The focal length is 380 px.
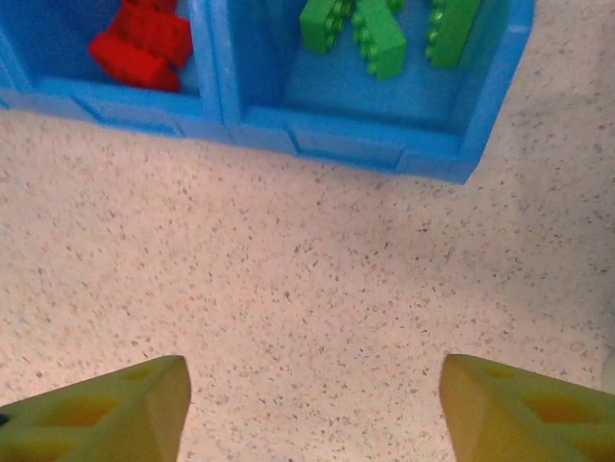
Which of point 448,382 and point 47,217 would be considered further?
point 47,217

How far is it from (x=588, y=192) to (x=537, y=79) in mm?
92

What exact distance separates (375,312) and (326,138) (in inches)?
4.49

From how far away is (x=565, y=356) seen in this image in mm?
224

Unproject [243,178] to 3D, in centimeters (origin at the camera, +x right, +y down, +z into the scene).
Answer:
(-4.9, -4.2, 28.1)

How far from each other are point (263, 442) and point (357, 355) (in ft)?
0.257

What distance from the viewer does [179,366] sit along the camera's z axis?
3.42 inches

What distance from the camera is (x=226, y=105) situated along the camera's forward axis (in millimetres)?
222

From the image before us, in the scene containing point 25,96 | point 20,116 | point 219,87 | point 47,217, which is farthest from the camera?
point 20,116

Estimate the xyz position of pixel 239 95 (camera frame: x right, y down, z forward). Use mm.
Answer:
(-40, -80, 217)

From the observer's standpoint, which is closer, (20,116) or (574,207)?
(574,207)

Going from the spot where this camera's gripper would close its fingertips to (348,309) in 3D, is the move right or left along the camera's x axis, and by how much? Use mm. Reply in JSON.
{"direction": "right", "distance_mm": 24}

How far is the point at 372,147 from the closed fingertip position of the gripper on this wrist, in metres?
0.158

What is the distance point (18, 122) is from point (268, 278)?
264 mm

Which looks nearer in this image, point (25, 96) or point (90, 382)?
point (90, 382)

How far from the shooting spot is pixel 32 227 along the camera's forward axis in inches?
11.45

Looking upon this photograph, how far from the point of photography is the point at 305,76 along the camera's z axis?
29.5 cm

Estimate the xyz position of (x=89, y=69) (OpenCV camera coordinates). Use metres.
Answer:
(-0.170, -0.128, 0.288)

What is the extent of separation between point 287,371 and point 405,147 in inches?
6.09

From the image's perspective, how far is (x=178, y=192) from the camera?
0.932ft

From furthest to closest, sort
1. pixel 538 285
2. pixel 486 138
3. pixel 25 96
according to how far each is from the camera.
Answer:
pixel 25 96 > pixel 538 285 > pixel 486 138

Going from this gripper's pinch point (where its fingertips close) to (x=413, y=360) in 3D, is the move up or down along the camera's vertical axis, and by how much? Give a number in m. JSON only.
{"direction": "down", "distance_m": 0.043}

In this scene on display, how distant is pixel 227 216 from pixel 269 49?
117 mm

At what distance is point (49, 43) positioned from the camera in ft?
0.831

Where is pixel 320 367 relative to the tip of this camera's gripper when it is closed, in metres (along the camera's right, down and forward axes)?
(0.006, 0.049, 0.146)

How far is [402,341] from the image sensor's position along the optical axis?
0.237m

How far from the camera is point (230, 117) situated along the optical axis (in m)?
0.227
